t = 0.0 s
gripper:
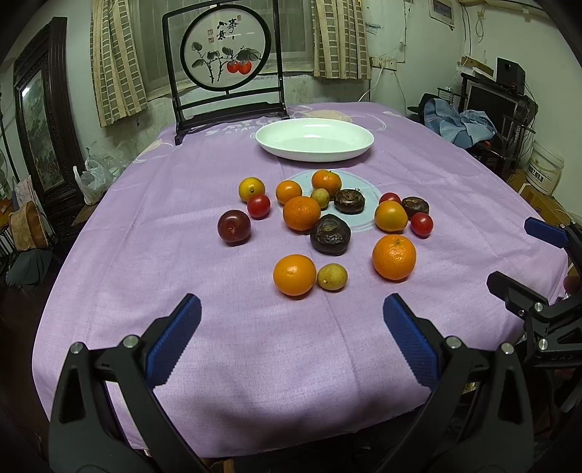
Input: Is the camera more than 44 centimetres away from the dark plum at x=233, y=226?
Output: No
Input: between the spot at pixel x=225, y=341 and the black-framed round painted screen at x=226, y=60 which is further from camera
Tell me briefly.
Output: The black-framed round painted screen at x=226, y=60 is farther.
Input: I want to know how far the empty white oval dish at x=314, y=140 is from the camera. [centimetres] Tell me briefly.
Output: That's 47.5 centimetres.
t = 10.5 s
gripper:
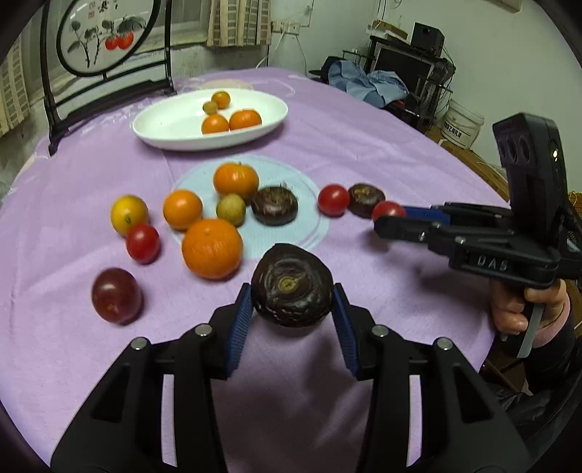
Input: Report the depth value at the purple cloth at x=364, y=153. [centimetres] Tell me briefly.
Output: Maybe 30.0 centimetres.
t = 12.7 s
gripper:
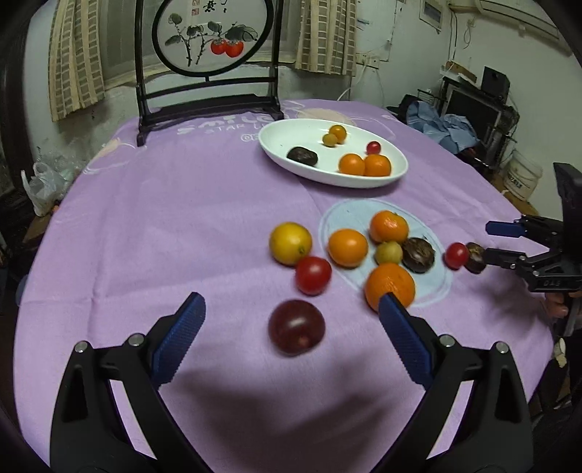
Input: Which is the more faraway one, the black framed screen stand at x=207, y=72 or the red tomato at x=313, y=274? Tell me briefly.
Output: The black framed screen stand is farther.
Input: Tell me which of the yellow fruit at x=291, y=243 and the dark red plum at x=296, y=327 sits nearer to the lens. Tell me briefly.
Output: The dark red plum, I think.
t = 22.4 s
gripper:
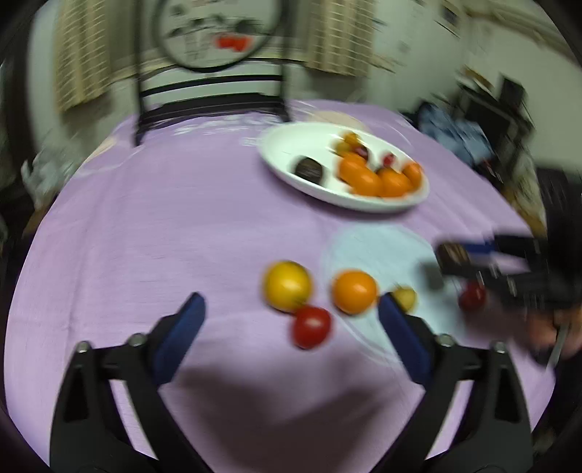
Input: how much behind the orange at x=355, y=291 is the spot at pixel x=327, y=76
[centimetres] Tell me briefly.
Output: Roughly 81.5 centimetres farther from the camera.
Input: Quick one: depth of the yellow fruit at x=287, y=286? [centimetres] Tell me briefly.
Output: Somewhere near 14.5 centimetres.
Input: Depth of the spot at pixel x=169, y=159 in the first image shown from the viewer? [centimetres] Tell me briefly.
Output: The spot at pixel x=169, y=159 in the first image shown sits about 45.7 centimetres away.
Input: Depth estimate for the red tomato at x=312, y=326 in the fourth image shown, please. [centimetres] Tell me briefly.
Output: The red tomato at x=312, y=326 in the fourth image shown sits about 13.3 centimetres away.
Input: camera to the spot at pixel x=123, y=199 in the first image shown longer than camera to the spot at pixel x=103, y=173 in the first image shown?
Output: No
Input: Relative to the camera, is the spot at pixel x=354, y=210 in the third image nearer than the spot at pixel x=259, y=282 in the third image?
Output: No
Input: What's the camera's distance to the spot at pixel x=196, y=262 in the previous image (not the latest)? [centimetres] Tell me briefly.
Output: Around 19.0 centimetres.
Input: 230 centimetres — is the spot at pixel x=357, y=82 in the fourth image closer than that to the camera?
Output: Yes
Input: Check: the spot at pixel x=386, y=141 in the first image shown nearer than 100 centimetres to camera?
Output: Yes
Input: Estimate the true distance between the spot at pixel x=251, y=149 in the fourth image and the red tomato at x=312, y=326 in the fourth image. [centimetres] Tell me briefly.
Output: The distance is about 29.7 centimetres.
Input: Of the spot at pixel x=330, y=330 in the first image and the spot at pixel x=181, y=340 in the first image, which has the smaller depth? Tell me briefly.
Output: The spot at pixel x=181, y=340 in the first image sits closer.
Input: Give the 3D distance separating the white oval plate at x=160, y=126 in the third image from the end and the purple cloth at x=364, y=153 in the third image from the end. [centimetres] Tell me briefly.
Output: 33.1 centimetres or so.
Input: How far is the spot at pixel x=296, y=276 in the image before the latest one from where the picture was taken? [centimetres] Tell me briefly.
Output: 17.4 centimetres from the camera.
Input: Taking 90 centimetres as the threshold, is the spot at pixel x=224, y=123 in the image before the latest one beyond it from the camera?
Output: No
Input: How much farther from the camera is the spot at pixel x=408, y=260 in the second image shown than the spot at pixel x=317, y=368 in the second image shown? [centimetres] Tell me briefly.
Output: by 6.2 centimetres
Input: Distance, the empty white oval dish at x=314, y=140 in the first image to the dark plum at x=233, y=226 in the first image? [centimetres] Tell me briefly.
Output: About 33.2 centimetres, straight-line.
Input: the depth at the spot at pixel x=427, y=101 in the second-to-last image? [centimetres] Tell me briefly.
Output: I'd say 115.0 centimetres.
